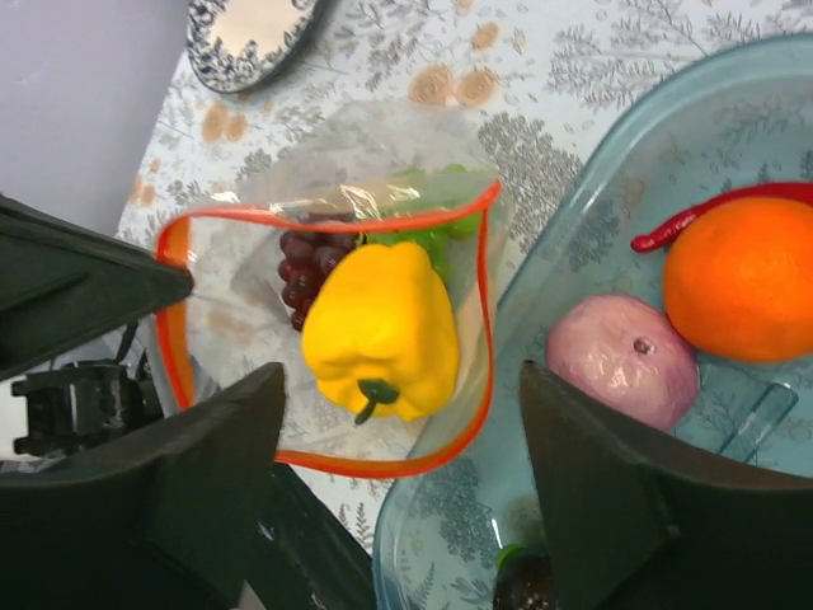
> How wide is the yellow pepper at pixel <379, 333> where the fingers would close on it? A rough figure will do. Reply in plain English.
The physical width of the yellow pepper at pixel <379, 333> comes out to 8 cm.
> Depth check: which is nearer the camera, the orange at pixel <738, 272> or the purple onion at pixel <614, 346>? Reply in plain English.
Out of the orange at pixel <738, 272> and the purple onion at pixel <614, 346>, closest to the camera is the orange.
